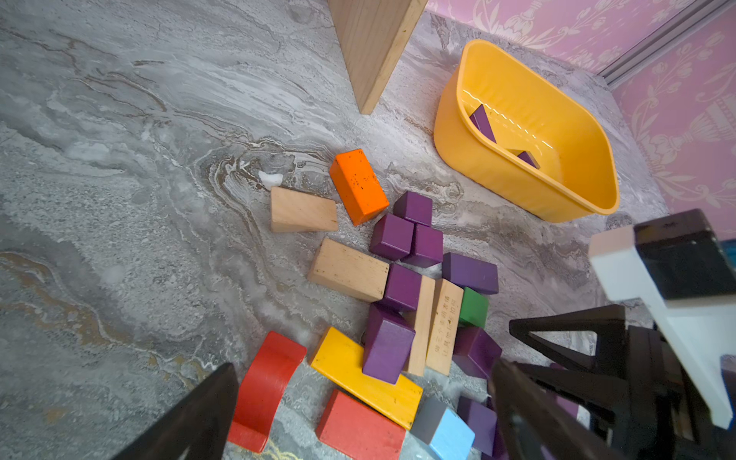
distance from fingertips to the yellow bin seen at (540, 122): 44 cm
TCP to the yellow block seen at (335, 360) along tool axis: 7 cm
fingertip centering move for the orange block seen at (351, 171): Left 1 cm; up 2 cm
hand lateral shift for the yellow block seen at (335, 360): Left 2 cm
required lateral move for the purple brick seen at (466, 272): Right
